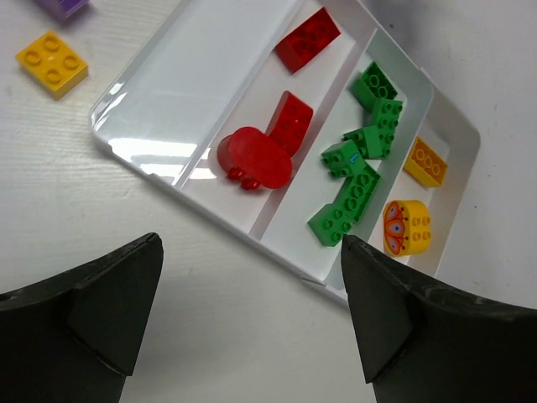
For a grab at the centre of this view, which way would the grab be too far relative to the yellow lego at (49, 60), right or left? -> right
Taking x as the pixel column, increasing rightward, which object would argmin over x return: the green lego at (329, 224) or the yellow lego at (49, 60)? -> the yellow lego
